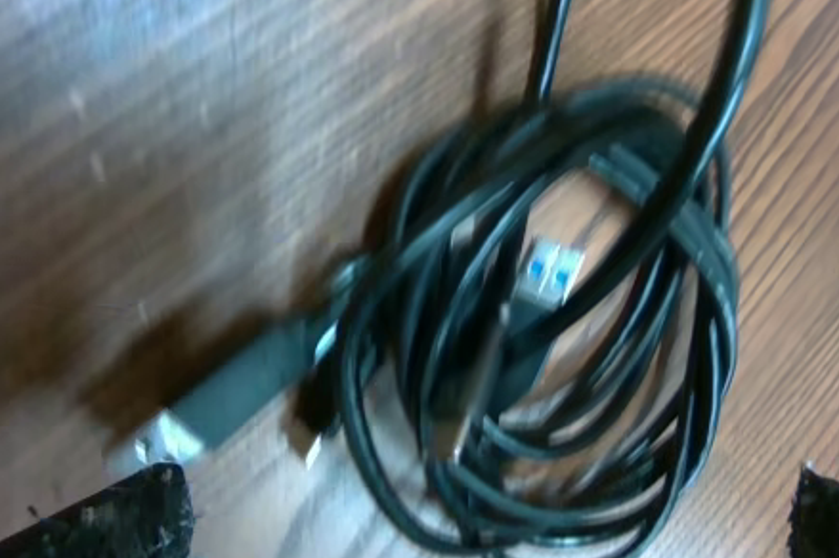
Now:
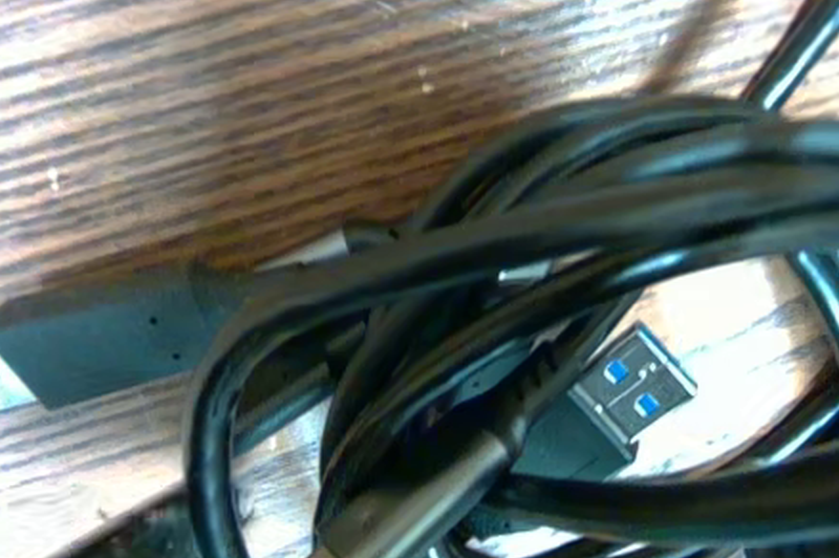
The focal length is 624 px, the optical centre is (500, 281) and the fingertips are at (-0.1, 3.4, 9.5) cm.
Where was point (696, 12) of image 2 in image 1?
[482, 53]
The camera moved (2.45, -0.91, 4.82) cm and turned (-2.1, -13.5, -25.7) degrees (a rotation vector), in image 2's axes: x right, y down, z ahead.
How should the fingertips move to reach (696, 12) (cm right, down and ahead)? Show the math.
Match in image 1: (482, 53)
Lens distortion: small
Corrected for the turn = (482, 53) rotated by (2.1, 13.5, 25.7) degrees = (740, 67)
Parallax in y = 67 - 12 = 55 px
Pixels from centre = 67 - 281 = -214 px
Depth = (focal length · move down - pixels from centre · move ahead) / parallax = (624 · (-0.91) - (-214) · 4.82) / 55 = (-567.84 - (-1031.48)) / 55 = 463.64 / 55 = 8.4 cm
Right of the camera = (x - centre x) · depth / focal length = (696 - 500) · 8.4 / 624 = 2.6 cm
Down from the camera = (y - centre y) · depth / focal length = (12 - 281) · 8.4 / 624 = -3.6 cm
Offset = (right, down, depth) - fingertips = (2.6, -3.6, 8.4) - (-0.1, 3.4, 9.5) = (2.7, -7.0, -1.1) cm
Between the fingers? no
